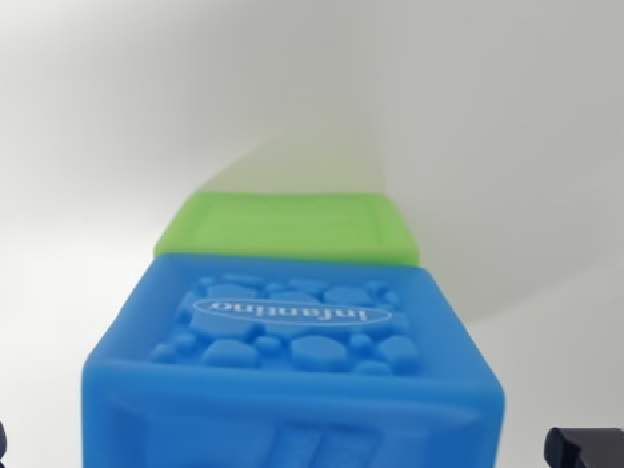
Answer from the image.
Operator: How far are the surface at (154, 115) and the surface at (570, 408) from each other, in centimeters? Round it.
Robot: 15
Operator: Tell me how far into the scene the surface at (154, 115) sits, measured from the camera. (Unit: centimeters) Round it.
Robot: 18
Operator: Relative to the camera, is the surface at (183, 282) farther off than the surface at (570, 408)?
Robot: No.
